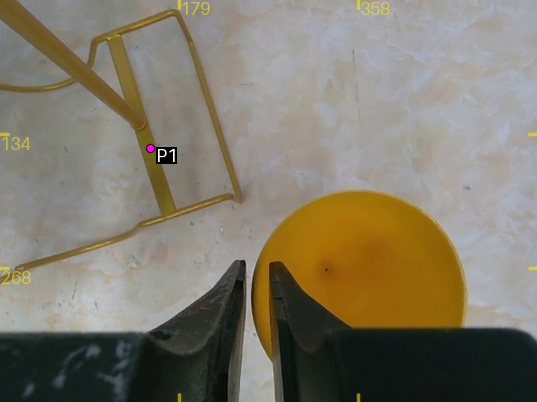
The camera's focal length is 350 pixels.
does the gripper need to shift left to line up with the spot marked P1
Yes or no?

Yes

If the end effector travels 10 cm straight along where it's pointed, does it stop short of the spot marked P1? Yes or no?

Yes

